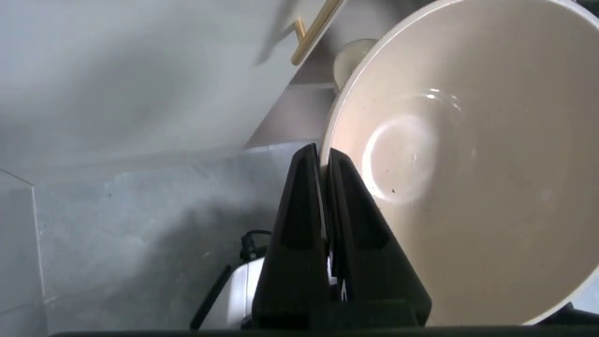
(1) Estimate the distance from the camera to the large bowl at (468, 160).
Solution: approximately 174 mm
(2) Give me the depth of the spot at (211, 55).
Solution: approximately 310 mm
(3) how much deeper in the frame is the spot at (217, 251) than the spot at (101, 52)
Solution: approximately 513 mm
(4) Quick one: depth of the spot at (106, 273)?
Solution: approximately 668 mm
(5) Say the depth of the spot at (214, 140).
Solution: approximately 588 mm
